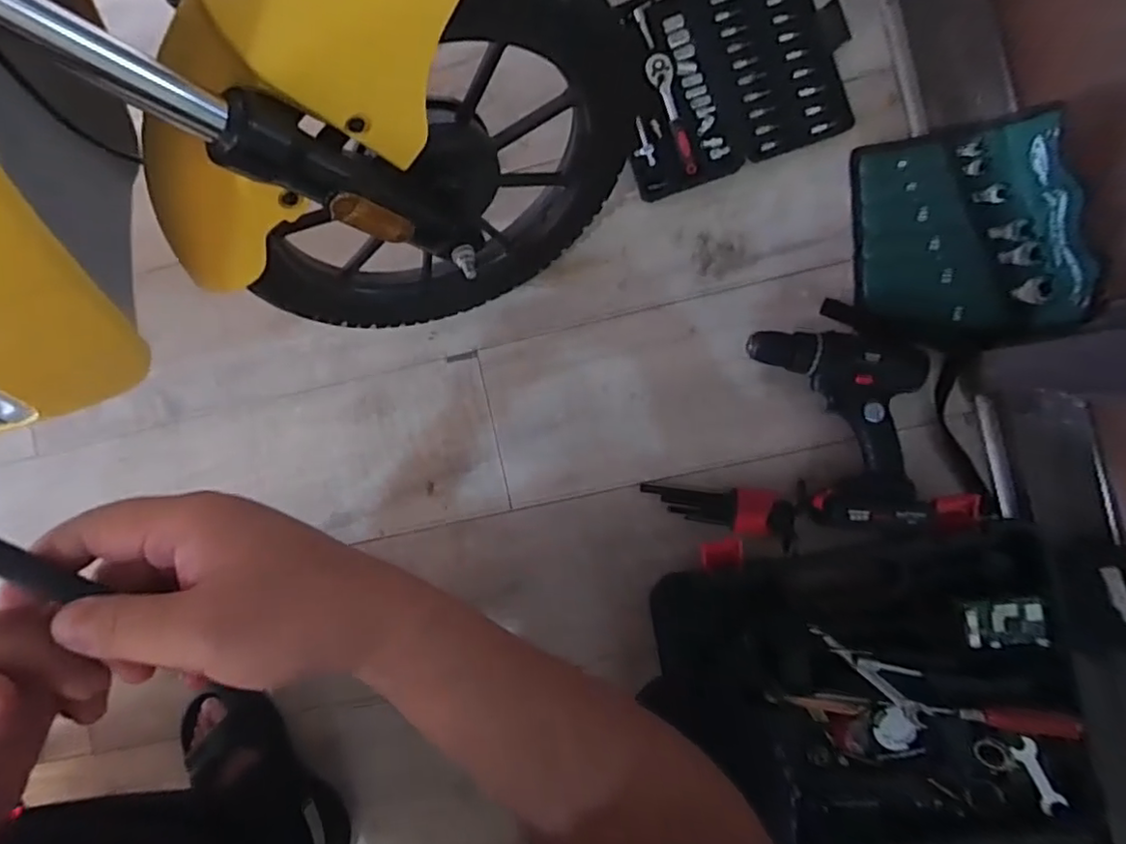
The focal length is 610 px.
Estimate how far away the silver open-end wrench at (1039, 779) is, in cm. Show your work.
Opposite edges: (1019, 737), (1059, 811)
Real span across the line of sight ~ 8.8 cm
Apparent span = sqrt((1059 - 1019)**2 + (811 - 737)**2) = 84 px
Depth = focal length * real span / apparent span = 610 * 8.8 / 84 = 63.9 cm
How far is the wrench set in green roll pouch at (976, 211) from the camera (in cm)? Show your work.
Opposite edges: (852, 265), (1101, 265)
Real span across the line of sight ~ 25.8 cm
Apparent span = 1101 - 852 = 249 px
Depth = focal length * real span / apparent span = 610 * 25.8 / 249 = 63.2 cm
